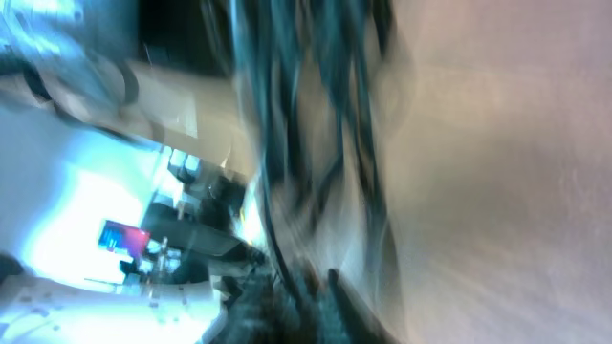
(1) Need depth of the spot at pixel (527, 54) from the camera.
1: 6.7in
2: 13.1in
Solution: 2: 13.1in
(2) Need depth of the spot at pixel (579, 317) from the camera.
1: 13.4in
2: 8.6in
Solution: 2: 8.6in
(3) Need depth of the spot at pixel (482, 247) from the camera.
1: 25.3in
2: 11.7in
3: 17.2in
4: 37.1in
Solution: 2: 11.7in
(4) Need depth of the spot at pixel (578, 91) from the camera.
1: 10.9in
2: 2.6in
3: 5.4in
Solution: 1: 10.9in
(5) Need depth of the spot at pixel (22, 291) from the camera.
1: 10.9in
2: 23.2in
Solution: 1: 10.9in
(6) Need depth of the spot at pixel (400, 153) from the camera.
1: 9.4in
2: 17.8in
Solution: 2: 17.8in
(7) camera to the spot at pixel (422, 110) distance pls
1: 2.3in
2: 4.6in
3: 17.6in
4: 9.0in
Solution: 3: 17.6in
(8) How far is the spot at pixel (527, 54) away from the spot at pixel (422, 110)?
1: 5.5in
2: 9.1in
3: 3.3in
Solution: 1: 5.5in
